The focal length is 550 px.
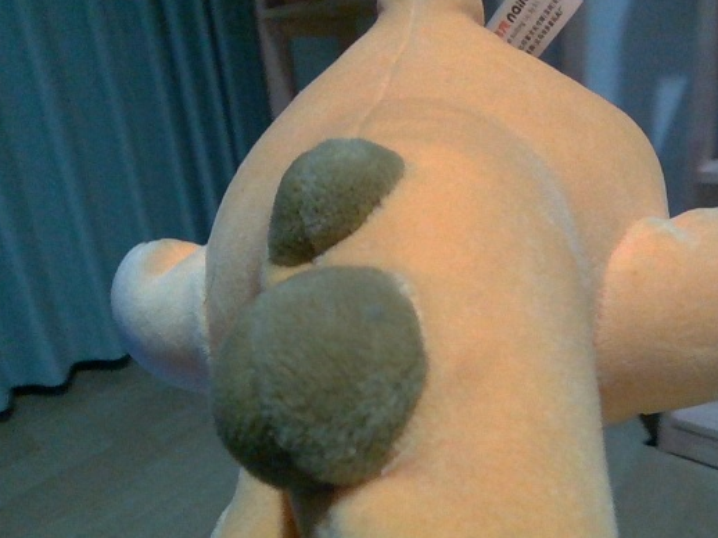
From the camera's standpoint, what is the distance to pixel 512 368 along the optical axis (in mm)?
66

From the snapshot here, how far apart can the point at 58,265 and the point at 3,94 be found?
0.387 meters

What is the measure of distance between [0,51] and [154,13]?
1.186 feet

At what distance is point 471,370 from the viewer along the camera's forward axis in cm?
6.4

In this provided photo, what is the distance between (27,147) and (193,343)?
136.2 cm

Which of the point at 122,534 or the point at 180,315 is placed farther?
the point at 122,534

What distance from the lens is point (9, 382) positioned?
4.338ft

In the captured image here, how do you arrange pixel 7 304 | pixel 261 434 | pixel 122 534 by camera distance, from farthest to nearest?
pixel 7 304 → pixel 122 534 → pixel 261 434

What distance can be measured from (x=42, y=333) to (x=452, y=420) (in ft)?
4.901

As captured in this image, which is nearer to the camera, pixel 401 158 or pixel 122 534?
pixel 401 158

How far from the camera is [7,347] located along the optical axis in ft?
4.266

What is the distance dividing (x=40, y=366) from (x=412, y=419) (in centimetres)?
152.1

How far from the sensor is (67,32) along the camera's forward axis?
1.294m

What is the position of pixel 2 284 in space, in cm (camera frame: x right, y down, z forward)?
(-81.7, 3.7, 128.1)

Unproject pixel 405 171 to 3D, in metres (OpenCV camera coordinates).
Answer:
(0.007, -0.014, 0.079)

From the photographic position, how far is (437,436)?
2.35 inches

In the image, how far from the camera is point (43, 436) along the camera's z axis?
1123mm

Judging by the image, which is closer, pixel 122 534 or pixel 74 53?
pixel 122 534

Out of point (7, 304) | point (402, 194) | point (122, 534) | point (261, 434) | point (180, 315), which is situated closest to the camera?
point (261, 434)

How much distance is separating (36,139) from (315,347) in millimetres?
1456

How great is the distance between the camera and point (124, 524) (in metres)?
0.886

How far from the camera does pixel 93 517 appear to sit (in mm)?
906

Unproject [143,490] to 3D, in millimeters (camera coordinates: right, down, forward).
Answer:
(-374, 384, 946)
